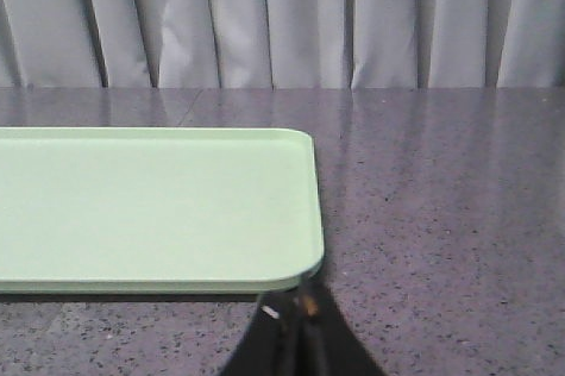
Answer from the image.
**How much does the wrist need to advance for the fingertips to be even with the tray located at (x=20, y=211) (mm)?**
264 mm.

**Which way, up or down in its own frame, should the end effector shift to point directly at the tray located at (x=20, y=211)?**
Down.

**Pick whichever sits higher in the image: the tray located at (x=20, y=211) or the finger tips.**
The tray located at (x=20, y=211).

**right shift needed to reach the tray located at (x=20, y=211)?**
No.

